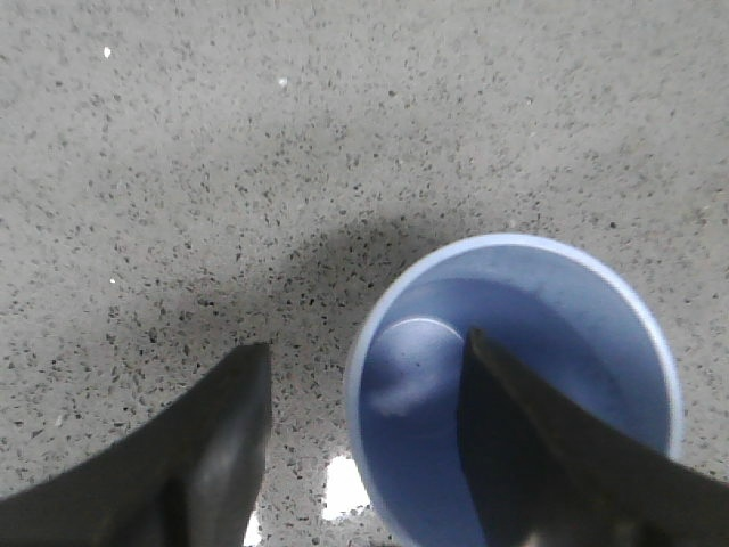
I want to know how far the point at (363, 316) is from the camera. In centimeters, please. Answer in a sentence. The z-distance from the camera to the point at (363, 316) is 23.2cm.
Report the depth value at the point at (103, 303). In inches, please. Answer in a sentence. Looking through the camera, the point at (103, 303) is about 8.7in away.
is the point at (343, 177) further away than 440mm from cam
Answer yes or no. no
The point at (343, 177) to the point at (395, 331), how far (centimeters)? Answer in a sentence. The estimated distance from the point at (395, 331) to the point at (343, 177) is 7.0cm.
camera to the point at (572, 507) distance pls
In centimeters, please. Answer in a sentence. Along the camera's viewing axis, the point at (572, 507) is 7.1cm out.
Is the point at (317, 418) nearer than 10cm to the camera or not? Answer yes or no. no
